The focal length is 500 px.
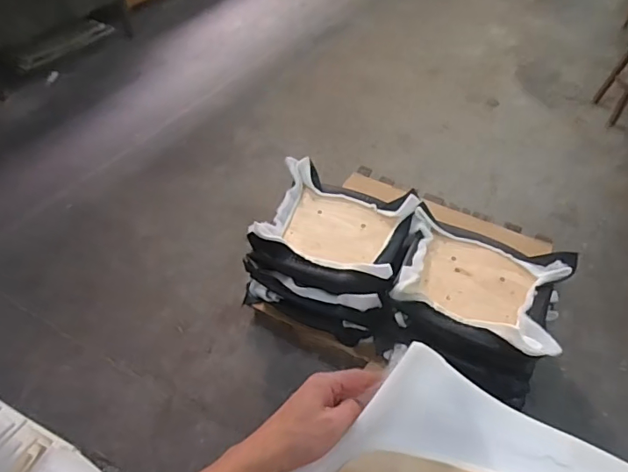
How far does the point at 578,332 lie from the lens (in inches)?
80.09

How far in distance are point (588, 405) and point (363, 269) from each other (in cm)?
102.0

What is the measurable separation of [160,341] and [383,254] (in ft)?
3.04

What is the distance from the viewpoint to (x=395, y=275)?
1.55 metres

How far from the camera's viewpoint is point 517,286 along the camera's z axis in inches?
62.58

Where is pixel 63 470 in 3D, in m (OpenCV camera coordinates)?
(-0.628, 0.590, 1.290)

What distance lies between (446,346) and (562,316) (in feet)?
2.74

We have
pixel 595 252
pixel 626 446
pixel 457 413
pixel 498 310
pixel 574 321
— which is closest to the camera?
pixel 457 413

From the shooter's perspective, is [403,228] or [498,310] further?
[403,228]

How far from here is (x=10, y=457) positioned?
121.2 cm

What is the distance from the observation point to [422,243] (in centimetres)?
168.2

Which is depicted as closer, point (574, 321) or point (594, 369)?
point (594, 369)

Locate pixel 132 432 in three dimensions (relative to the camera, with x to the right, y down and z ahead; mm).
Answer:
(-590, 643, 1664)

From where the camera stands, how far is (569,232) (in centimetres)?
246.5

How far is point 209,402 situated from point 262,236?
640 mm

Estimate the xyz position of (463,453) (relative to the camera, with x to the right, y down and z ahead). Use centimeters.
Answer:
(16.5, 23.9, 54.5)

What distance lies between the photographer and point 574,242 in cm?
244.5

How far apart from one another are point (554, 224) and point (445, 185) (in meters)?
0.59

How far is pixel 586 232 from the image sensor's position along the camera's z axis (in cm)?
242.7

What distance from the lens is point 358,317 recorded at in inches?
63.51

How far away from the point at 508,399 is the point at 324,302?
2.158ft

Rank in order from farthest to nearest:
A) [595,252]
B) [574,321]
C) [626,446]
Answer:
[595,252] → [574,321] → [626,446]

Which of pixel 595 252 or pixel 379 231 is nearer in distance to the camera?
pixel 379 231
